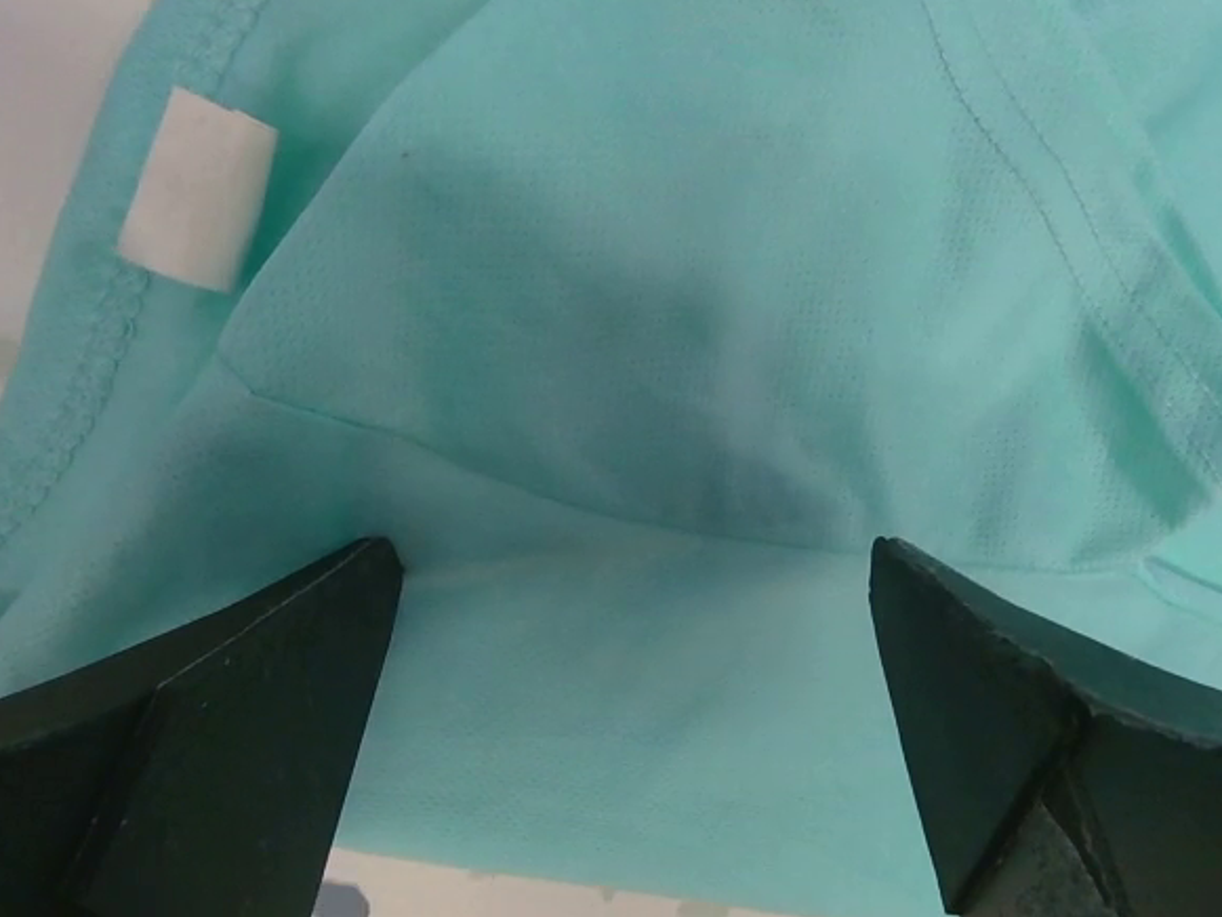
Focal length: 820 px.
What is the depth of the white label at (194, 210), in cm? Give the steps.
Physical size ~ 2.6 cm
Edge pixels: (170, 279), (231, 111)
Size in pixels = sqrt((231 - 170)**2 + (279 - 111)**2) = 179 px
Distance from the camera = focal length * physical size / size in pixels = 820 * 2.6 / 179 = 11.9 cm
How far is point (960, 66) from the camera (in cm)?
13.6
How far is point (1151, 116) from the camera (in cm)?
15.1
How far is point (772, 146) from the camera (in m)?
0.133
